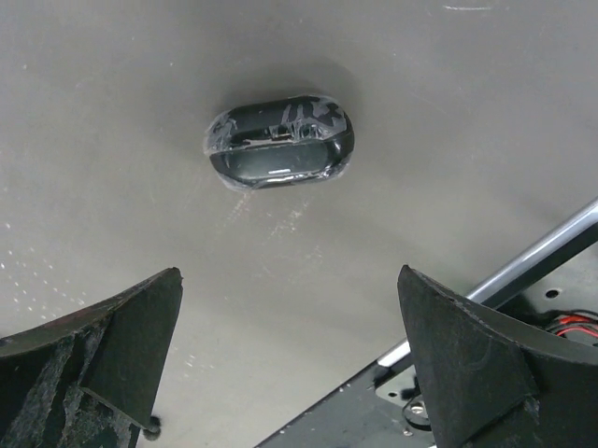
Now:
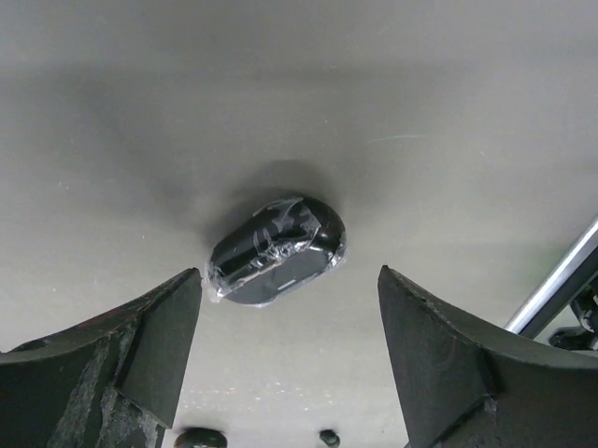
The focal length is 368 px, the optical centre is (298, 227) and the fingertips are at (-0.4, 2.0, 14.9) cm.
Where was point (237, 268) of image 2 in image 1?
[253, 127]
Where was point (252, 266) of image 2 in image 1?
[268, 132]
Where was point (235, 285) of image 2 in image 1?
[238, 145]
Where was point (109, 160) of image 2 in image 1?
out of view
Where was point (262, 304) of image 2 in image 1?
[239, 184]
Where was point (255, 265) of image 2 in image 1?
[271, 132]
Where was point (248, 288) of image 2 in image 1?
[245, 156]
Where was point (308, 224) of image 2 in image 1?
[338, 121]
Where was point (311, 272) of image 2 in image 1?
[308, 170]
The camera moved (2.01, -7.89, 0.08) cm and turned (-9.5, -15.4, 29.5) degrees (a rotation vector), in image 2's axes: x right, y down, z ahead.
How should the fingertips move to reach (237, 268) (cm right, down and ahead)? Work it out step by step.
Match in image 1: (253, 127)
Lens distortion: small
With the camera's turn undone = (253, 127) rotated by (9.5, 15.4, -29.5) degrees = (287, 74)
Parallax in y = 74 − 268 = -194 px
Pixels from centre = 74 − 227 = -153 px
Depth = (focal length × move down − pixels from centre × move ahead) ÷ parallax = (368 × (-7.89) − (-153) × 0.08) ÷ (-194) = (-2903.52 − (-12.24)) ÷ (-194) = -2891.28 ÷ (-194) = 14.9 cm
Right of the camera = (x − centre x) × depth ÷ focal length = (237 − 298) × 14.9 ÷ 368 = -2.5 cm
Down from the camera = (y − centre y) × depth ÷ focal length = (268 − 227) × 14.9 ÷ 368 = 1.7 cm
From the fingertips = (right, down, depth) − fingertips = (-2.5, 1.7, 14.9) − (-0.4, 2.0, 14.9) = (-2.1, -0.3, 0.0) cm
Between the fingers? maybe
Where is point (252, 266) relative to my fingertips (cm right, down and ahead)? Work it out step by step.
Match in image 1: (268, 132)
Lens distortion: small
With the camera's turn undone = (268, 132) rotated by (9.5, 15.4, -29.5) degrees = (303, 70)
Parallax in y = 70 − 266 = -196 px
Pixels from centre = 70 − 227 = -157 px
Depth = (focal length × move down − pixels from centre × move ahead) ÷ parallax = (368 × (-7.89) − (-157) × 0.08) ÷ (-196) = (-2903.52 − (-12.56)) ÷ (-196) = -2890.96 ÷ (-196) = 14.7 cm
Right of the camera = (x − centre x) × depth ÷ focal length = (252 − 298) × 14.7 ÷ 368 = -1.8 cm
Down from the camera = (y − centre y) × depth ÷ focal length = (266 − 227) × 14.7 ÷ 368 = 1.6 cm
From the fingertips = (right, down, depth) − fingertips = (-1.8, 1.6, 14.7) − (-0.4, 2.0, 14.9) = (-1.4, -0.4, -0.2) cm
Between the fingers? yes
